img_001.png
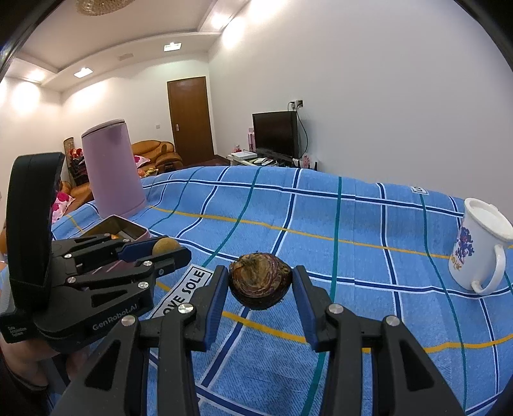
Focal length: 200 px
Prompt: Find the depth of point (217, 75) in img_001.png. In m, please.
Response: Approximately 3.04 m.

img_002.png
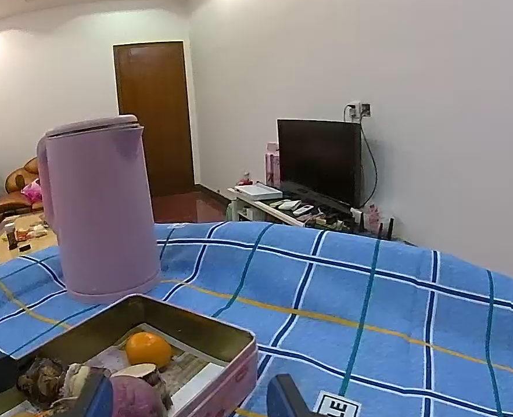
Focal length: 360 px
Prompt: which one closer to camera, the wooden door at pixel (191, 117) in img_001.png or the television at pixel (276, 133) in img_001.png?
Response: The television.

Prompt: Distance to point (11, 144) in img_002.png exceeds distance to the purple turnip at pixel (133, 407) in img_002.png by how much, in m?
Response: Approximately 3.35 m.

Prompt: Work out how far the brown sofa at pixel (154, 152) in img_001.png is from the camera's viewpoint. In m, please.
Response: Approximately 3.23 m.

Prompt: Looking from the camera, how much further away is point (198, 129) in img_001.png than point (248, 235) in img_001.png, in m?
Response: Approximately 3.66 m.

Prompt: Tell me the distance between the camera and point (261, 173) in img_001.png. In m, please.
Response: Approximately 0.37 m.

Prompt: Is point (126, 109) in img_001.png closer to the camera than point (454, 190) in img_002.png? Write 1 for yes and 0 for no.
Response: 0

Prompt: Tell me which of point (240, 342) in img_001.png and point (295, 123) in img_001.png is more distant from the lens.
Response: Point (295, 123) in img_001.png.

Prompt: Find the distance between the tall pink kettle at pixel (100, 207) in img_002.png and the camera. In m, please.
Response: Approximately 0.39 m.

